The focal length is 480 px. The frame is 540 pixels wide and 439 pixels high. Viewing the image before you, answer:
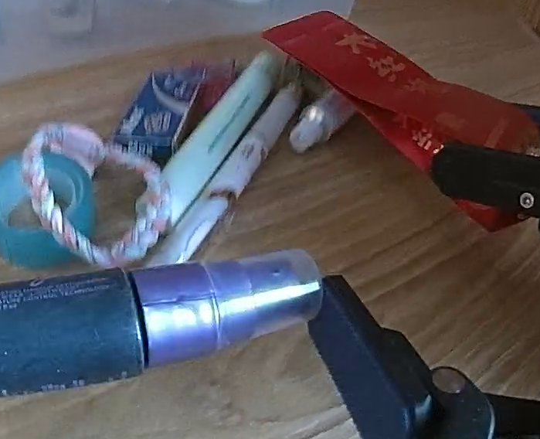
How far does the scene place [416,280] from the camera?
17.4 cm

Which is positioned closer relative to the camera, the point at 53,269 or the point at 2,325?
the point at 2,325

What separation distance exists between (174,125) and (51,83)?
0.239 ft

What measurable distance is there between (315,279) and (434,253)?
0.287 ft

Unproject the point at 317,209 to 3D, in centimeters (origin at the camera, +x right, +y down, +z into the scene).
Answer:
(1.8, -0.4, 18.5)

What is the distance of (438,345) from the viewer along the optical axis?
0.519ft

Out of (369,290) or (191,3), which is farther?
(191,3)

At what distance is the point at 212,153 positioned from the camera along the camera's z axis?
0.566 feet

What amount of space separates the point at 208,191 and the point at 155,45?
102 mm

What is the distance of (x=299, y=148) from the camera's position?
197 millimetres

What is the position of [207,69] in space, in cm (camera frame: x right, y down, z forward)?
(-2.7, -6.7, 20.7)

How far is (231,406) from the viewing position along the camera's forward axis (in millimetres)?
132

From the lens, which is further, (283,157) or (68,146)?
(283,157)

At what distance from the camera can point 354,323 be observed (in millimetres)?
100

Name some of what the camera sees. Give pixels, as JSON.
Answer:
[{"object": "teal tape roll", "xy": [33, 209]}]

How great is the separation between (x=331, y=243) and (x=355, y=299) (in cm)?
6.7

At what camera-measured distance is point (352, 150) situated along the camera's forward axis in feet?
0.689

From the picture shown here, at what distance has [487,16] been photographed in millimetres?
353
